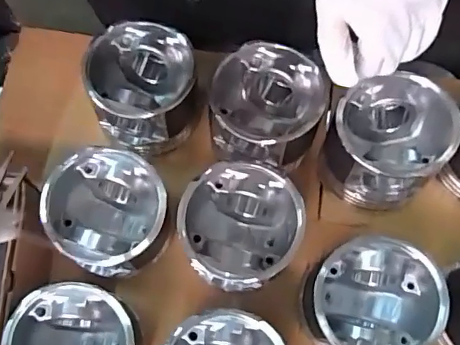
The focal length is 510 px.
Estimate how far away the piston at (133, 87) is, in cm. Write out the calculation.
Edge pixels: (140, 21), (140, 154)
True span ≈ 14.1 cm
Apparent span = 154 - 21 = 133 px
Depth = focal length * true span / apparent span = 510 * 14.1 / 133 = 54.1 cm
